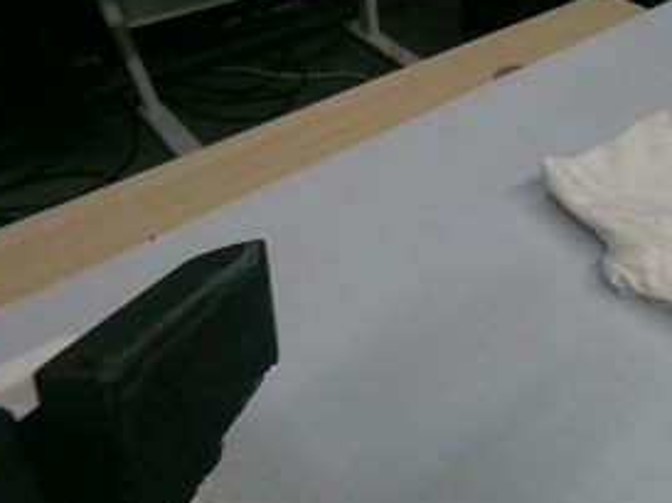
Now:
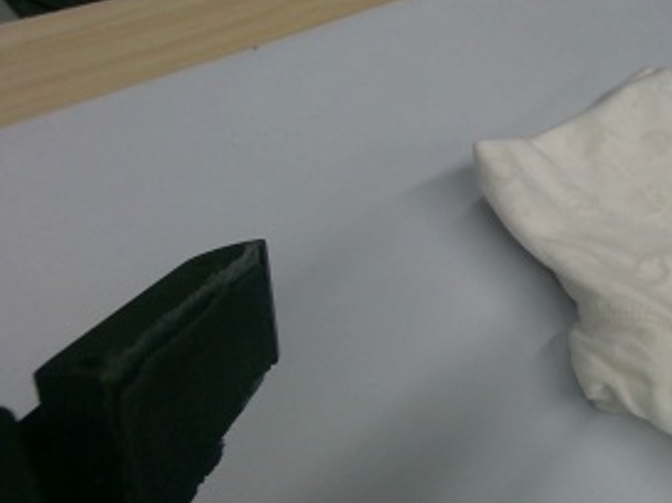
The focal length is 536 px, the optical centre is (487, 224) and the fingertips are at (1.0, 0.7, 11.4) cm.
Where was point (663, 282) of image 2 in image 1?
[656, 226]
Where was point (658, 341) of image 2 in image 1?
[649, 251]
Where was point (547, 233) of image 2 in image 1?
[584, 203]
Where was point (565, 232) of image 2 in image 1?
[595, 203]
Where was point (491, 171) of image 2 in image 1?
[550, 173]
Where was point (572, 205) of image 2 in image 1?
[601, 192]
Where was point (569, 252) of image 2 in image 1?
[597, 212]
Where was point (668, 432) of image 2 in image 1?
[656, 297]
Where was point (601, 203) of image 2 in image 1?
[620, 190]
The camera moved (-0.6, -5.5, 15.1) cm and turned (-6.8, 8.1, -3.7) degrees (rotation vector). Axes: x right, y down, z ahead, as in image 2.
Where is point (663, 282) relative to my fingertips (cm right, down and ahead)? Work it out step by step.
Same point in image 1: (656, 226)
Lens distortion: small
Without the rotation = (656, 226) rotated by (6.8, -8.1, 3.7) degrees = (578, 171)
Disparity in y = 171 - 282 = -111 px
Pixels from centre = 171 - 224 = -53 px
Depth = (focal length * move down - pixels from centre * move ahead) / disparity = (536 * (-5.5) - (-53) * 15.1) / (-111) = (-2948 - (-800.3)) / (-111) = -2147.7 / (-111) = 19.3 cm
Right of the camera = (x - centre x) * depth / focal length = (663 - 487) * 19.3 / 536 = 6.3 cm
Down from the camera = (y - centre y) * depth / focal length = (282 - 224) * 19.3 / 536 = 2.1 cm
From the fingertips = (right, down, depth) - fingertips = (6.3, 2.1, 19.3) - (1.0, 0.7, 11.4) = (5.3, 1.4, 7.9) cm
Would the fingertips close on that exact spot? no
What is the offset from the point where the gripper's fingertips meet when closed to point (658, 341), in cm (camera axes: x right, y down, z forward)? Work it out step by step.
Same point in image 1: (649, 251)
Lens distortion: small
Without the rotation = (649, 251) rotated by (6.8, -8.1, 3.7) degrees = (569, 195)
Disparity in y = 195 - 341 = -146 px
Pixels from centre = 195 - 224 = -29 px
Depth = (focal length * move down - pixels from centre * move ahead) / disparity = (536 * (-5.5) - (-29) * 15.1) / (-146) = (-2948 - (-437.9)) / (-146) = -2510.1 / (-146) = 17.2 cm
Right of the camera = (x - centre x) * depth / focal length = (658 - 487) * 17.2 / 536 = 5.5 cm
Down from the camera = (y - centre y) * depth / focal length = (341 - 224) * 17.2 / 536 = 3.8 cm
From the fingertips = (right, down, depth) - fingertips = (5.5, 3.8, 17.2) - (1.0, 0.7, 11.4) = (4.5, 3.1, 5.8) cm
Would the fingertips close on that exact spot? no
